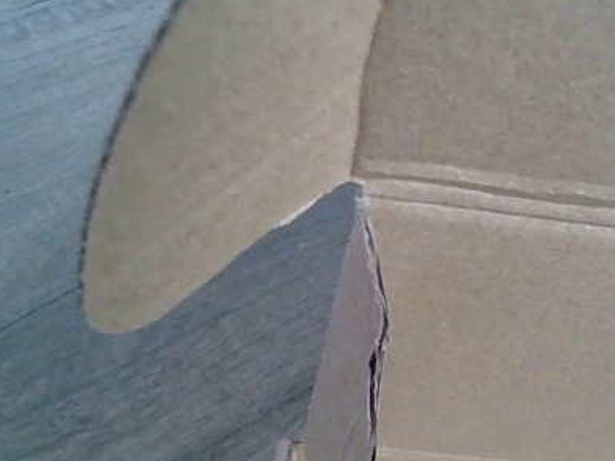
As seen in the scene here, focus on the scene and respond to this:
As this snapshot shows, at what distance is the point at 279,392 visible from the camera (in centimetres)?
21.3

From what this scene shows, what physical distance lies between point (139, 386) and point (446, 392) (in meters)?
0.117

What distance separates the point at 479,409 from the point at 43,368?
14.3 centimetres

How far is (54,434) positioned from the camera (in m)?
0.193

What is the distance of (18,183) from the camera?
0.242 m

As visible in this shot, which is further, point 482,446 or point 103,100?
point 103,100

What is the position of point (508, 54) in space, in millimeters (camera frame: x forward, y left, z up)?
(71, -23, 20)

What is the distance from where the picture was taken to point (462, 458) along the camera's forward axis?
0.154 metres

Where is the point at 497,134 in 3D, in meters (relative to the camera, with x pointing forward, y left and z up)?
(0.079, -0.024, 0.012)

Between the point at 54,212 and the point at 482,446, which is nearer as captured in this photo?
the point at 482,446

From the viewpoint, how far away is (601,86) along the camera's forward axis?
7.3 cm

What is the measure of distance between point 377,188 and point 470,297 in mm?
30

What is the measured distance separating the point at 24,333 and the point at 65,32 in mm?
146

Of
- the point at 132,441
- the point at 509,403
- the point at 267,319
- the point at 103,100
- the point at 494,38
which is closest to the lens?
the point at 494,38

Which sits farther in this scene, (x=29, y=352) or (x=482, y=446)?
(x=29, y=352)

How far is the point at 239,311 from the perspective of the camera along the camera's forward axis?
0.228m

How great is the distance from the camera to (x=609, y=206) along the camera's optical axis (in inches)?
3.39

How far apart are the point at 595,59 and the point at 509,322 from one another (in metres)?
0.052

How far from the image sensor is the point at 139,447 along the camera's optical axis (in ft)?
0.640

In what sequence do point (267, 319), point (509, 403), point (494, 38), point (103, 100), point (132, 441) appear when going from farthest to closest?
point (103, 100), point (267, 319), point (132, 441), point (509, 403), point (494, 38)

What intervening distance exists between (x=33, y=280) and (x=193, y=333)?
0.188ft

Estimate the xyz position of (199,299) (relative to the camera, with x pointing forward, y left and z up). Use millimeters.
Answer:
(228, 39, -25)

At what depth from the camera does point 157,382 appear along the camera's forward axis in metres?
0.208
